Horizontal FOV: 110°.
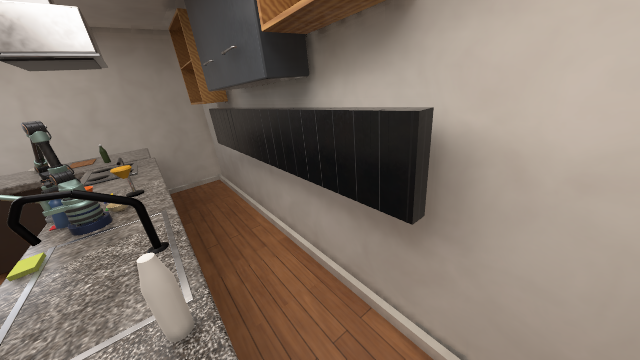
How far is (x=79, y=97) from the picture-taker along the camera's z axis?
128.35 inches

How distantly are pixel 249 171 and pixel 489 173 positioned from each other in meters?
2.896

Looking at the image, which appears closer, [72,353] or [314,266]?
[72,353]

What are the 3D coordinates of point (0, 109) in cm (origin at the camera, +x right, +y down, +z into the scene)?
(-405.4, -89.5, 287.1)

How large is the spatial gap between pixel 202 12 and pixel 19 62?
1294mm

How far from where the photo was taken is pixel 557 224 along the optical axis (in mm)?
775

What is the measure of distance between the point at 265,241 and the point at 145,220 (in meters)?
1.694

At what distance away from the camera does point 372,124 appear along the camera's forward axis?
988 mm

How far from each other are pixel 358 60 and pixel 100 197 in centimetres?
129.6

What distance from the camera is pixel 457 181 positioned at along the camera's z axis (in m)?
0.994

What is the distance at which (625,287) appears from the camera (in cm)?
69.5

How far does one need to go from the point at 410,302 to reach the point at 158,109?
4554mm

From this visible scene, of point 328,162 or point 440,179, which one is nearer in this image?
point 440,179

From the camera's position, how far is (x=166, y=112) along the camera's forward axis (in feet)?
12.874

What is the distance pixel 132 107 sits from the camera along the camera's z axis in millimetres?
3637

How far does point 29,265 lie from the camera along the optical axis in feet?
3.154

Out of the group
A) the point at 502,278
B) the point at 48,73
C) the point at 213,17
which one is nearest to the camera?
the point at 502,278

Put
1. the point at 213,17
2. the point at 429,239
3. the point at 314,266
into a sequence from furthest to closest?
the point at 314,266
the point at 213,17
the point at 429,239

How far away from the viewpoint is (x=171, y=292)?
57.5 cm

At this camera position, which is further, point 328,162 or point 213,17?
point 213,17

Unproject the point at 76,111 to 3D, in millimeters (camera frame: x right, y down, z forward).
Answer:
(-3524, -991, 3275)

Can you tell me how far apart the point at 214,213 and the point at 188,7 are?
95.86 inches

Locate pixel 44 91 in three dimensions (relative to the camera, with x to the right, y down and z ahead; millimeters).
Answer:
(-3717, -1194, 3052)
